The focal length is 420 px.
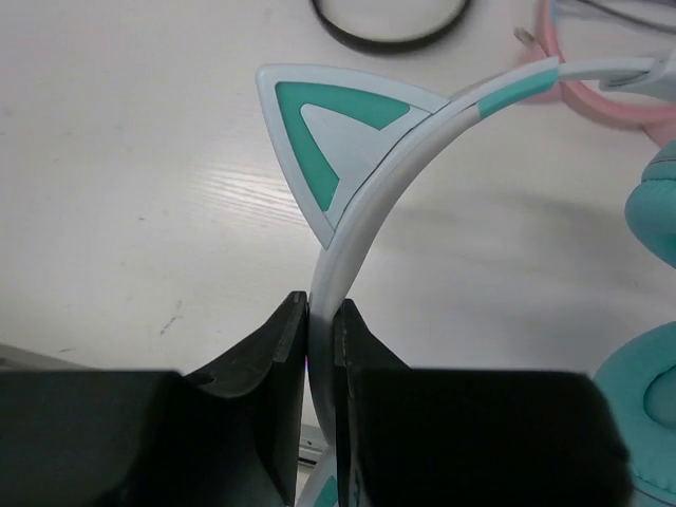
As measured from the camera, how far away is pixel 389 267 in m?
0.38

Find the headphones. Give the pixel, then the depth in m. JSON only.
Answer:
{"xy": [393, 148], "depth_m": 0.109}

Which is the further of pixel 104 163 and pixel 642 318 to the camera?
pixel 104 163

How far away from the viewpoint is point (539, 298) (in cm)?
36.6

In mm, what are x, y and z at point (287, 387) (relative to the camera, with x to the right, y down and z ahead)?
(-11, 29, 94)

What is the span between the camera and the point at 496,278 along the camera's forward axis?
0.37 metres

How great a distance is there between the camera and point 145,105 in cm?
40.5

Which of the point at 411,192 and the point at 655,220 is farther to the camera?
the point at 411,192

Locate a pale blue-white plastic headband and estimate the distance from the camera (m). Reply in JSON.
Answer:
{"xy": [423, 125], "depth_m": 0.107}

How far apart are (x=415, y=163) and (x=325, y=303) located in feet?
0.16

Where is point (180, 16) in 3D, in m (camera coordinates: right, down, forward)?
(-0.153, -0.233, 0.398)

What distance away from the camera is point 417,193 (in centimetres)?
37.6

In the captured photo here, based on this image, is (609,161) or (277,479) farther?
(609,161)

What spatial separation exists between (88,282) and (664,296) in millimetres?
540

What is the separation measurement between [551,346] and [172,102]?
42.1cm

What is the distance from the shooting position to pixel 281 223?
39.2 cm

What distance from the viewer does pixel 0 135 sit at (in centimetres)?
42.5

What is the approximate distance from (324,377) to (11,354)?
46.9cm

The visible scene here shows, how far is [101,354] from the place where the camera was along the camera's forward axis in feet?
1.38
